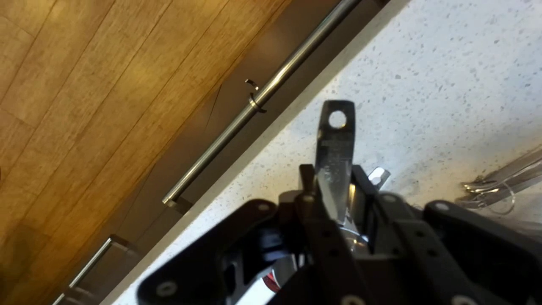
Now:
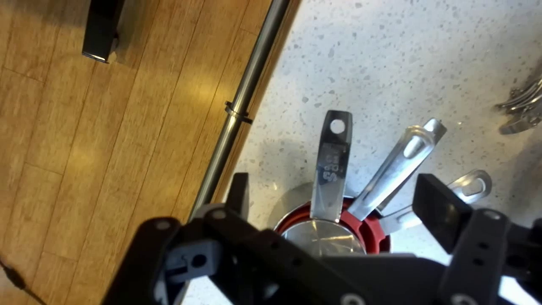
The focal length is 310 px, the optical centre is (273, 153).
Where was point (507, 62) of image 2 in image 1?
[485, 157]
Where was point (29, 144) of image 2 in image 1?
out of view
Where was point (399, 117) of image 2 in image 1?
[389, 170]
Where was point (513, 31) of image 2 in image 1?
[501, 137]
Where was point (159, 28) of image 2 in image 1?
out of view
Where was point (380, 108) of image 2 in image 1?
[377, 159]
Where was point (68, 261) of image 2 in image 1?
[25, 125]
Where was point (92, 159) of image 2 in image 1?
[72, 32]
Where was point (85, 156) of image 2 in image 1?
[64, 26]
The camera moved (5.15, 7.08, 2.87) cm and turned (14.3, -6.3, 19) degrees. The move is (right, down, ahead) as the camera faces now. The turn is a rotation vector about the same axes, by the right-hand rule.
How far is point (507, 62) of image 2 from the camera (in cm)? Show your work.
In image 1: (485, 157)
Lens distortion: small
Without the rotation = (485, 157) rotated by (-14.3, 6.3, -19) degrees = (542, 155)
Shift in y = 155 - 62 = 93 px
Pixels from centre = 155 - 153 = 2 px
Depth = (focal length * move down - pixels from centre * move ahead) / shift = (310 * 7.08 - 2 * 2.87) / 93 = (2194.8 - 5.74) / 93 = 2189.06 / 93 = 23.5 cm
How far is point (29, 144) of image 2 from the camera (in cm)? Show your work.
In image 1: out of view, so can't triangulate
Depth by eye ≈ 114.9 cm
